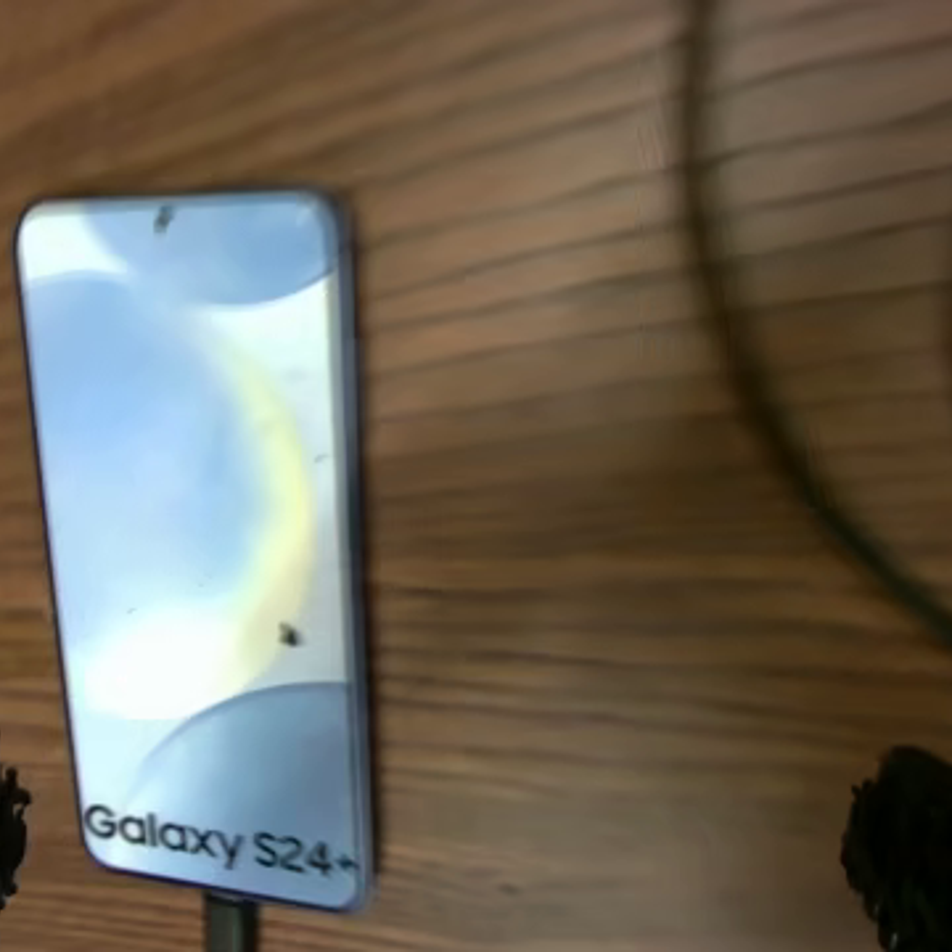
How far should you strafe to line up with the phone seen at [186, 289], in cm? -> 5.6 cm to the left.
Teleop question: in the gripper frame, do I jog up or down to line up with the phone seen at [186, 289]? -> Up.
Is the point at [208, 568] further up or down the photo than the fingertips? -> Up.
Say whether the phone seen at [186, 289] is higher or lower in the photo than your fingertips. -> Higher.
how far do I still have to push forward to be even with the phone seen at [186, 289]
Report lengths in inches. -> 4.0 in.
